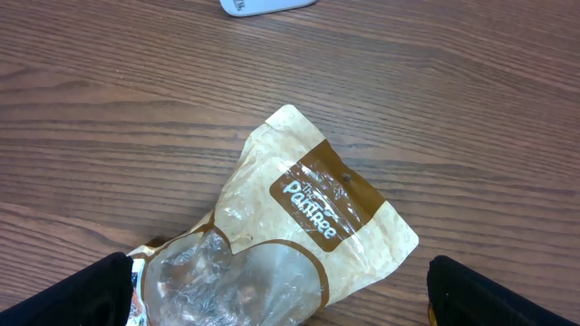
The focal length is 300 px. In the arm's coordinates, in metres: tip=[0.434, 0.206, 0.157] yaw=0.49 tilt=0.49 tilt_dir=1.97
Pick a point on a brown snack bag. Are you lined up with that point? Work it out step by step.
Brown snack bag: pixel (303, 235)
Spot straight below the gripper: (279, 217)
Gap right in the image ≈ 0.018 m
Gap up in the image ≈ -0.014 m
Image right, in the arm's axes = (cos(yaw), sin(yaw)) = (cos(0.49), sin(0.49)) = (0.882, 0.471)
Image up, in the arm's axes = (-sin(yaw), cos(yaw)) = (-0.471, 0.882)
Move = gap right * image right + gap up * image up = 0.018 * (0.882, 0.471) + (-0.014) * (-0.471, 0.882) = (0.022, -0.004) m
Target = tip + move = (0.434, 0.206) + (0.022, -0.004) = (0.456, 0.202) m
Length of the move = sqrt(0.022^2 + (-0.004)^2) = 0.022 m
Lined up (within 0.02 m)? 0.022 >= 0.02, so no
